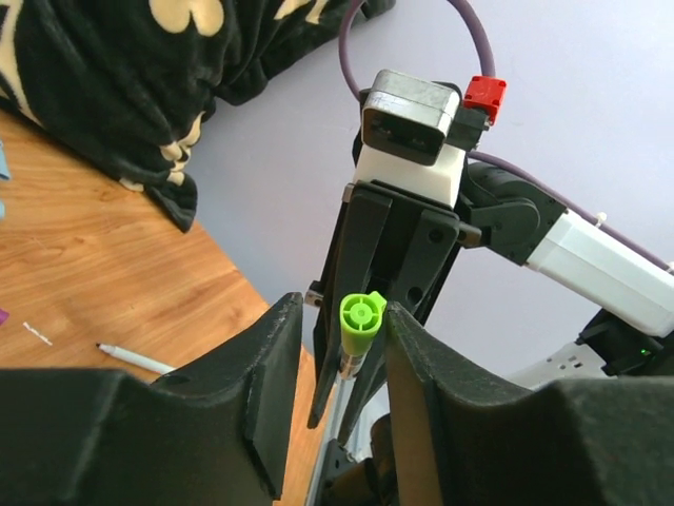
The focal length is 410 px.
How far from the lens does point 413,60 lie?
0.66 m

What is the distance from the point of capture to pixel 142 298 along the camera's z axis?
1.471ft

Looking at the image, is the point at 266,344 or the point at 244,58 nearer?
the point at 266,344

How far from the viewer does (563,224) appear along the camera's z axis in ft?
1.03

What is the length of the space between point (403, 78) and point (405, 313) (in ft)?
0.40

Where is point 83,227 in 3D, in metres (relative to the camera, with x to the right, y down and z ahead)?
(-0.284, -0.032, 0.445)

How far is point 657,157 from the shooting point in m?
0.64

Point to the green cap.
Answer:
(361, 314)

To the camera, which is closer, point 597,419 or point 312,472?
point 597,419

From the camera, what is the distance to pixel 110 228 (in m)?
0.48

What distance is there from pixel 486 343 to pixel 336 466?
13.97 inches

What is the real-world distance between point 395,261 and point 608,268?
0.728 feet

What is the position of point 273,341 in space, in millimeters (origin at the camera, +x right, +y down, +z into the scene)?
(-17, 21, 101)

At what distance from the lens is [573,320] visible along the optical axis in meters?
0.70

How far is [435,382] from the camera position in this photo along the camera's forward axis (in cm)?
7.6

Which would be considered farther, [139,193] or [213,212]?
[213,212]

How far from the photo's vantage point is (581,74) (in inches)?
24.70

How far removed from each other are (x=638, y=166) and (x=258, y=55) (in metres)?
0.60
